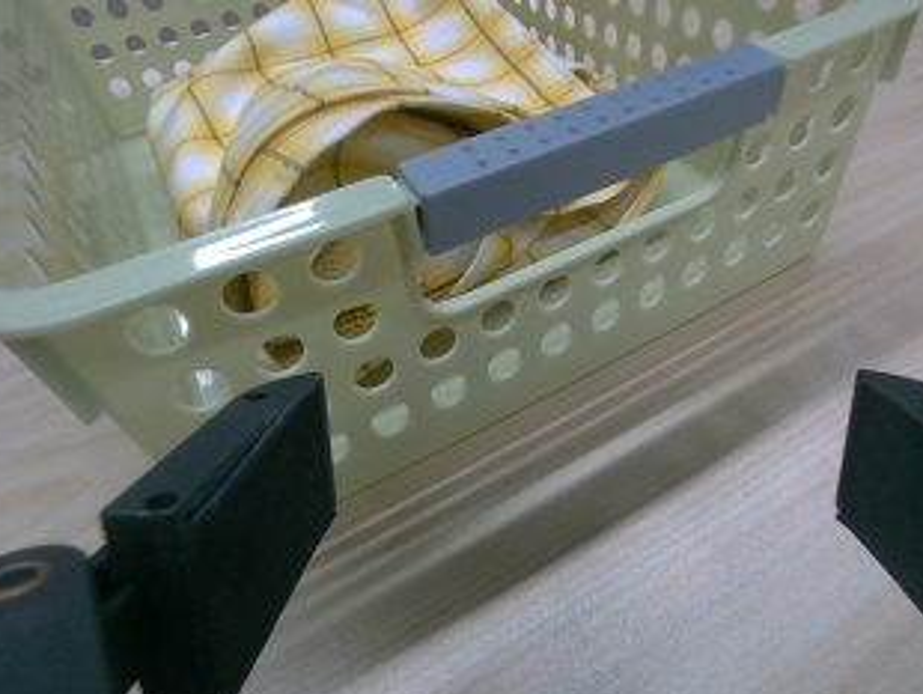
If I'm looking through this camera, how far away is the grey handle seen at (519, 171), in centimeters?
10.6 centimeters
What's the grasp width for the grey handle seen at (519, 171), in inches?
0.6 inches
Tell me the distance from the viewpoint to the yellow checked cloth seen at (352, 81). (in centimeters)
17.6 centimeters
